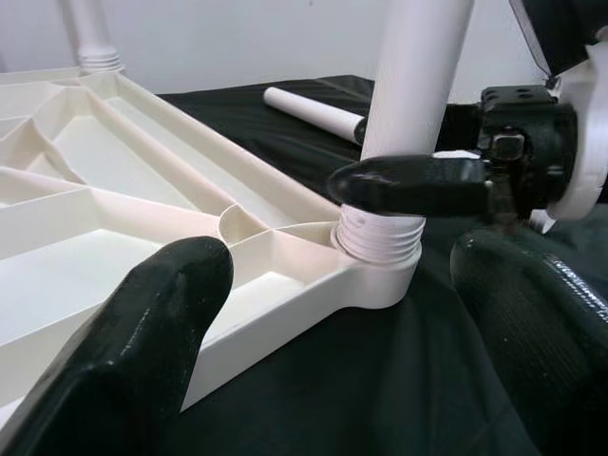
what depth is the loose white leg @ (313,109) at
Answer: 435 millimeters
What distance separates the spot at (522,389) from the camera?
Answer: 70 millimeters
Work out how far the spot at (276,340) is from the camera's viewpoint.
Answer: 172 millimeters
